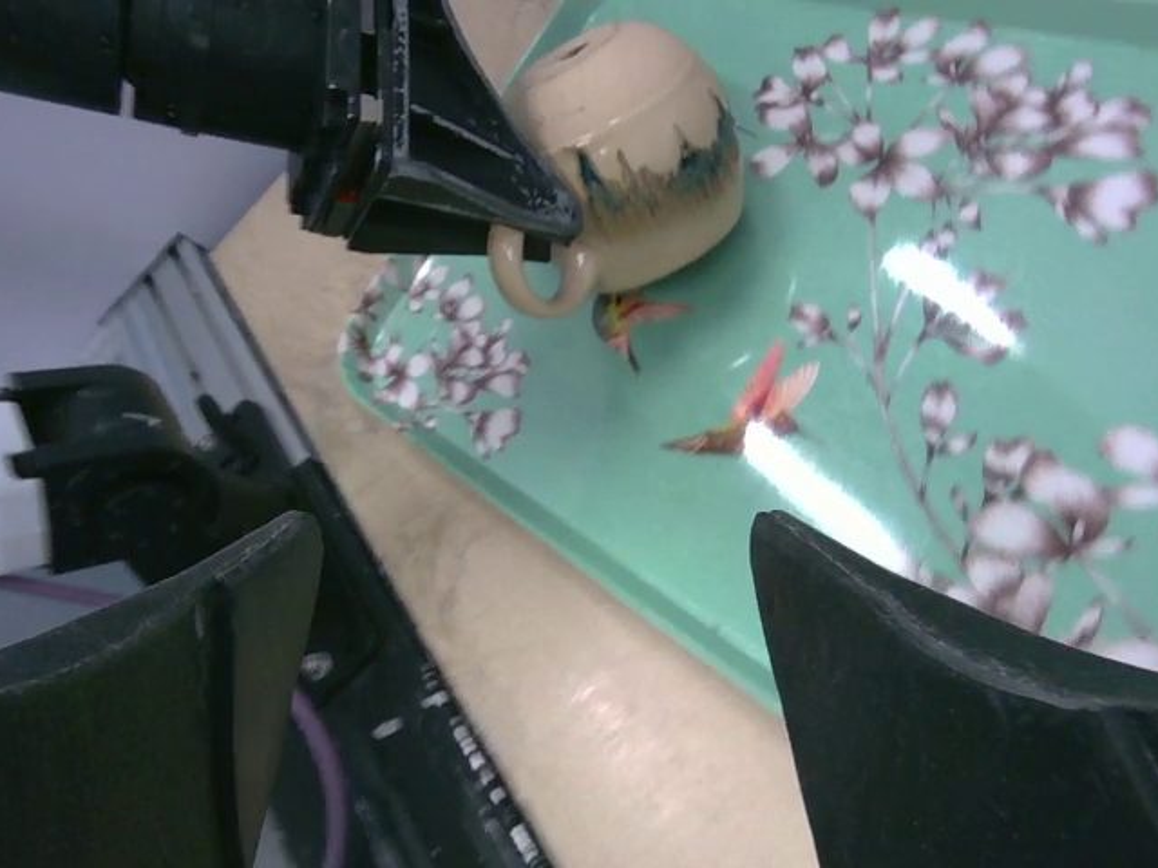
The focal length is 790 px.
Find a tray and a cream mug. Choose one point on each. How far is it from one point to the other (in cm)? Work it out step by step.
Tray: pixel (1037, 451), depth ~ 27.8 cm
Cream mug: pixel (616, 103), depth ~ 28.9 cm
Gap in the image plane ~ 19.7 cm
Depth gap = 28.9 - 27.8 = 1.1 cm
Straight-line distance = sqrt(gap in the image plane**2 + depth gap**2) = sqrt(19.7**2 + 1.1**2) = 19.7 cm
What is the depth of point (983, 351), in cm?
29.8
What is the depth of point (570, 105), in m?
0.29
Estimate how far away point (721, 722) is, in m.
0.30
